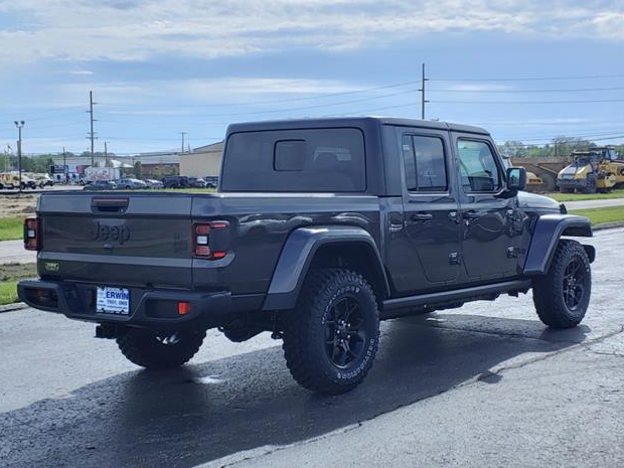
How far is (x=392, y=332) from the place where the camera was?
860cm

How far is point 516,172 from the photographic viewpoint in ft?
26.2

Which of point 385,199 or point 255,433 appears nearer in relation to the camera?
point 255,433

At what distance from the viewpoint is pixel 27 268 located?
15.4 meters

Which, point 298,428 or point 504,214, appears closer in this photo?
point 298,428

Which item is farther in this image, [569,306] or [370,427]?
[569,306]

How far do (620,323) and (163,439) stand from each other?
5275mm

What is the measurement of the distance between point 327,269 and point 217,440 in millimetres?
1558

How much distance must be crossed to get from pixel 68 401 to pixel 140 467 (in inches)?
71.5

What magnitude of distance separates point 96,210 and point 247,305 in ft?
4.29

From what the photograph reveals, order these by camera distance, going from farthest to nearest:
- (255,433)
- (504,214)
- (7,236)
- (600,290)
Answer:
(7,236)
(600,290)
(504,214)
(255,433)

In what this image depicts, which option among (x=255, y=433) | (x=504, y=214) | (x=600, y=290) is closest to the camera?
(x=255, y=433)

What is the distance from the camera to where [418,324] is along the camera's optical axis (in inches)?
355

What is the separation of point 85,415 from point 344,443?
81.4 inches

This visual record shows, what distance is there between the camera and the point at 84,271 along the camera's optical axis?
5.99m

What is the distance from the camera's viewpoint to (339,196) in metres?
6.18

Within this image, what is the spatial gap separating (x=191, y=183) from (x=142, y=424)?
192 ft

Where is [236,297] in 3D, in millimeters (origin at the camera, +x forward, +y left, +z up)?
(5465, 495, -413)

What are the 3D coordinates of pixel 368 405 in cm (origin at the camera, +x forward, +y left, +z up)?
(588, -40, -120)

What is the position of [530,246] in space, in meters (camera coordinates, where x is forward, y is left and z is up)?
(8.22, -2.15, -0.12)

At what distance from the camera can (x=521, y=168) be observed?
26.3ft

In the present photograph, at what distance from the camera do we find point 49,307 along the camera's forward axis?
20.3ft

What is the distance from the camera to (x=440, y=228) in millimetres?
6997
